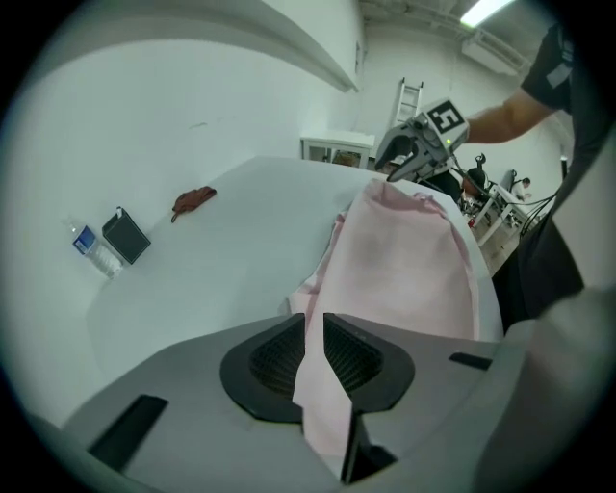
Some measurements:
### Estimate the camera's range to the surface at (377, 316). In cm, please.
19.6

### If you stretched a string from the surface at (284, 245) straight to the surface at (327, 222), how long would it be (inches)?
4.6

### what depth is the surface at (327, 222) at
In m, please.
0.341

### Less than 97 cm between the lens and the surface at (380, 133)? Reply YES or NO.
NO

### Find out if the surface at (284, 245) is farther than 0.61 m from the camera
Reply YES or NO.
NO

